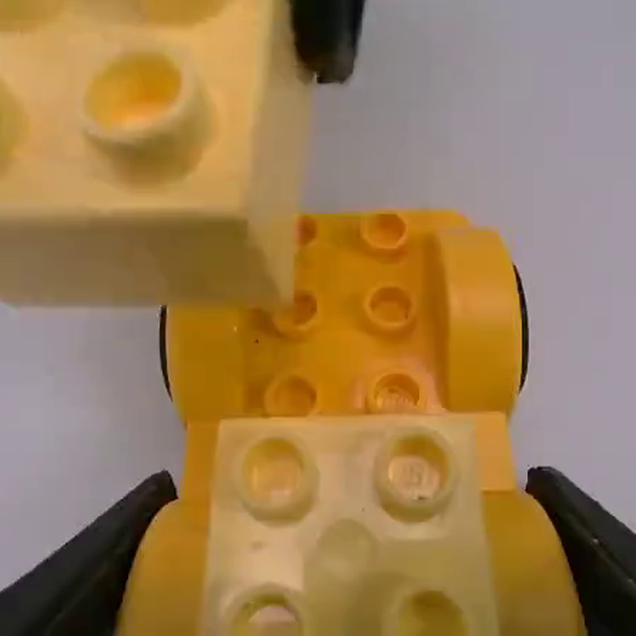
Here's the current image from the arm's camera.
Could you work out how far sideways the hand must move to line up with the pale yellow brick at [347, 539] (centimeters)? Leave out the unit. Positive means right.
-0.1
